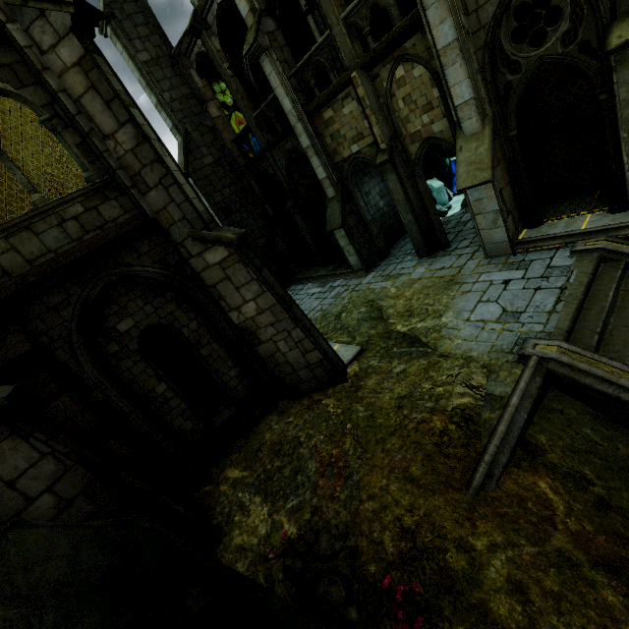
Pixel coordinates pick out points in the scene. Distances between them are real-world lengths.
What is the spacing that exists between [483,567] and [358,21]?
12.7m

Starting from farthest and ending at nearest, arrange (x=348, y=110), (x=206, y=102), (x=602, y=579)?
(x=206, y=102) > (x=348, y=110) > (x=602, y=579)

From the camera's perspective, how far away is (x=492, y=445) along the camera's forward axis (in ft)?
16.0

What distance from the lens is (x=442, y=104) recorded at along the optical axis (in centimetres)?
894

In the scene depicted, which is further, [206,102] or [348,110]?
[206,102]

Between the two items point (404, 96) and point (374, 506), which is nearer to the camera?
point (374, 506)

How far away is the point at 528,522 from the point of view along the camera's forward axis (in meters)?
4.21

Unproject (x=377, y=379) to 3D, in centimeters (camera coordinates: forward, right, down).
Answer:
(736, 148, 153)

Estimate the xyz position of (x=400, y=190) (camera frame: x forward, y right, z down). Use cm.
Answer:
(1112, 304, -439)

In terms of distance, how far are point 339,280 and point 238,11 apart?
10.9 metres

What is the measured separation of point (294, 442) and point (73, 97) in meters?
7.58

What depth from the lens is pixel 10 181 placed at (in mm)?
11773

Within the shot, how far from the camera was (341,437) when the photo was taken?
626 cm

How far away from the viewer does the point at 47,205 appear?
17.7 ft

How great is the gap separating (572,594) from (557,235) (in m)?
7.95

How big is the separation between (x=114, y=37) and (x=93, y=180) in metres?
12.9

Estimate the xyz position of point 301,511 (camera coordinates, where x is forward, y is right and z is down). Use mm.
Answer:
(5289, -223, 3314)

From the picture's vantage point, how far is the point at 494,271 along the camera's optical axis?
29.6 ft

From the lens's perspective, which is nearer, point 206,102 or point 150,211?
point 150,211

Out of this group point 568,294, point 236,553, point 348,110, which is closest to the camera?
point 236,553

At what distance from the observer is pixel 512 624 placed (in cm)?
344

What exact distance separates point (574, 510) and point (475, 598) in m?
1.94

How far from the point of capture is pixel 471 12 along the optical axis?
735 centimetres
